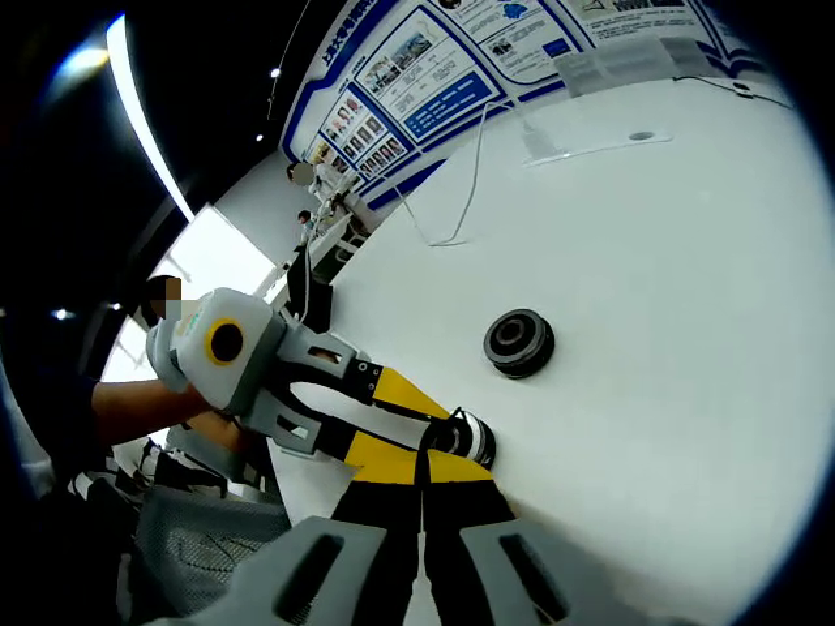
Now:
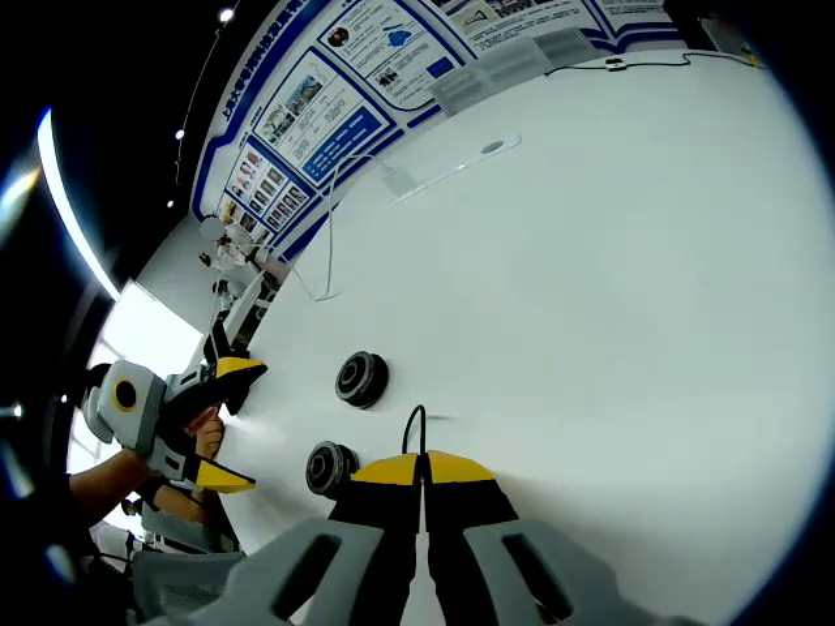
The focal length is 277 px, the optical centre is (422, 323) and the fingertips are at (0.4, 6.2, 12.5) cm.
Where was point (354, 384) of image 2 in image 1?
[518, 347]
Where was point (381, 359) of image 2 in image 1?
[548, 323]
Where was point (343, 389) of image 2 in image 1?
[499, 350]
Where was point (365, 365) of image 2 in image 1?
[535, 328]
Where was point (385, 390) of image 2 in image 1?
[548, 362]
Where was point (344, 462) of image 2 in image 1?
[484, 437]
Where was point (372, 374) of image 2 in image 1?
[542, 341]
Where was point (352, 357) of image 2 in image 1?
[513, 314]
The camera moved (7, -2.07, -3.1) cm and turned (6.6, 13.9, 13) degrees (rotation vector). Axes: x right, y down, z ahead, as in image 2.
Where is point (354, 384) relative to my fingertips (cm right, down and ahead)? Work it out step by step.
Match in image 1: (518, 347)
Lens distortion: small
Corrected for the turn = (518, 347) rotated by (-6.6, -13.9, -13) degrees = (455, 363)
Parallax in x = 455 - 354 = 101 px
Pixels from centre = 455 - 422 = 33 px
Depth = (focal length * move right - pixels from centre * move ahead) / parallax = (277 * 7 - 33 * (-3.1)) / 101 = (1939 - (-102.3)) / 101 = 2041.3 / 101 = 20.2 cm
Right of the camera: about -5.2 cm
Down from the camera: about 4.6 cm
From the fingertips = (right, down, depth) - fingertips = (-5.2, 4.6, 20.2) - (0.4, 6.2, 12.5) = (-5.6, -1.6, 7.7) cm
Is that point where the fingertips would close? no
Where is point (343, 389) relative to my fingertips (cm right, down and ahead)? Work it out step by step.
Match in image 1: (499, 350)
Lens distortion: small
Corrected for the turn = (499, 350) rotated by (-6.6, -13.9, -13) degrees = (439, 371)
Parallax in x = 439 - 343 = 96 px
Pixels from centre = 439 - 422 = 17 px
Depth = (focal length * move right - pixels from centre * move ahead) / parallax = (277 * 7 - 17 * (-3.1)) / 96 = (1939 - (-52.7)) / 96 = 1991.7 / 96 = 20.7 cm
Right of the camera: about -6.2 cm
Down from the camera: about 5.2 cm
From the fingertips = (right, down, depth) - fingertips = (-6.2, 5.2, 20.7) - (0.4, 6.2, 12.5) = (-6.6, -1.0, 8.2) cm
Is that point where the fingertips would close? no
